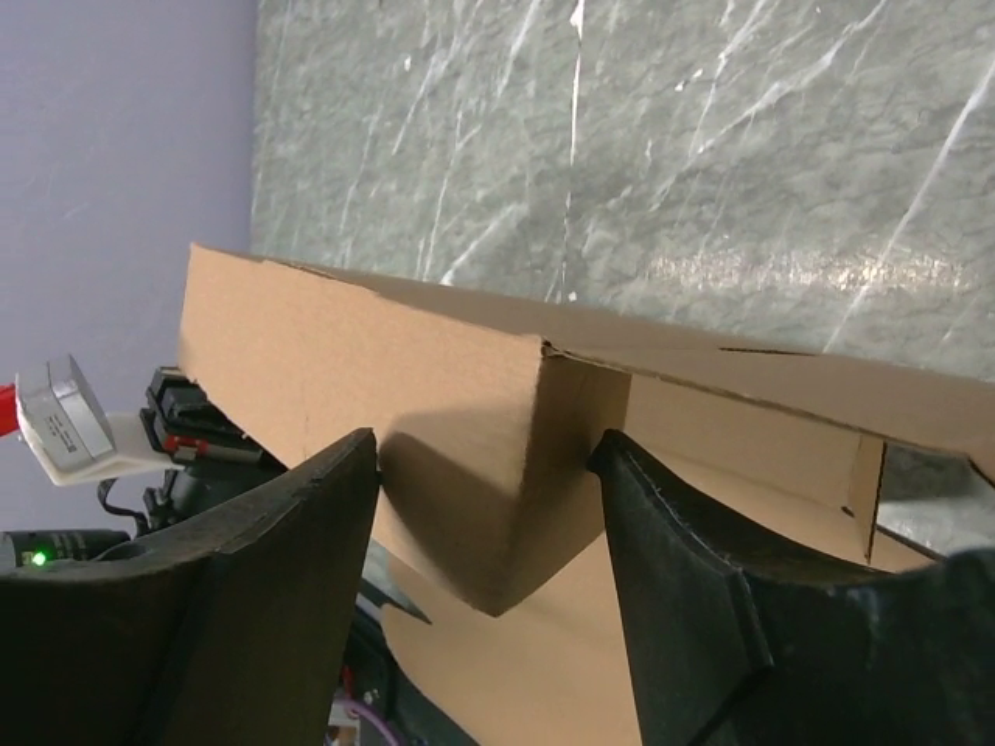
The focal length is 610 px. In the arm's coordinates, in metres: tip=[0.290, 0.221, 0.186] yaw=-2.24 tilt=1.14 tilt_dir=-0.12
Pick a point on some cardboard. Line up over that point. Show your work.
Cardboard: pixel (488, 395)
Going straight down, the gripper lands at: (487, 445)
Offset right in the picture ~ 0.017 m
Offset up in the picture ~ 0.012 m
Picture right, in the arm's axes = (cos(yaw), sin(yaw)) = (cos(-2.24), sin(-2.24)) = (-0.620, -0.784)
Picture up, in the arm's axes = (-sin(yaw), cos(yaw)) = (0.784, -0.620)
Move = offset right * picture right + offset up * picture up = 0.017 * (-0.620, -0.784) + 0.012 * (0.784, -0.620) = (-0.001, -0.021) m
Target = tip + move = (0.290, 0.221) + (-0.001, -0.021) = (0.289, 0.200) m
Length of the move = sqrt((-0.001)**2 + (-0.021)**2) = 0.021 m
Lined up before moving (within 0.02 m)? 0.021 >= 0.02, so no
